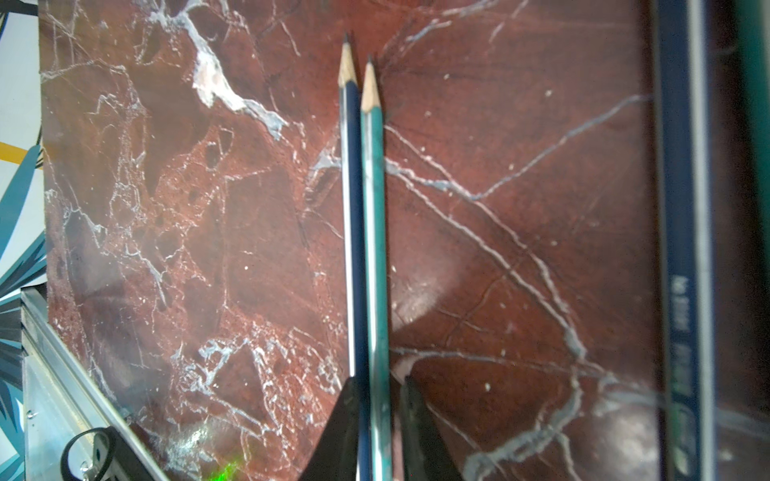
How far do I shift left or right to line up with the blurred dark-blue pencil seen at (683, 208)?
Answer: Right: 0.06 m.
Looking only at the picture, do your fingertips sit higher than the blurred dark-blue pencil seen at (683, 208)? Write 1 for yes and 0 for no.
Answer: 0.
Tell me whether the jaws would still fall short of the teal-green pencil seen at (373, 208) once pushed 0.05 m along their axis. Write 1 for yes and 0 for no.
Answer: 0
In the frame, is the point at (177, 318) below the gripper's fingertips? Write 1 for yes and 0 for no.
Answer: 0.
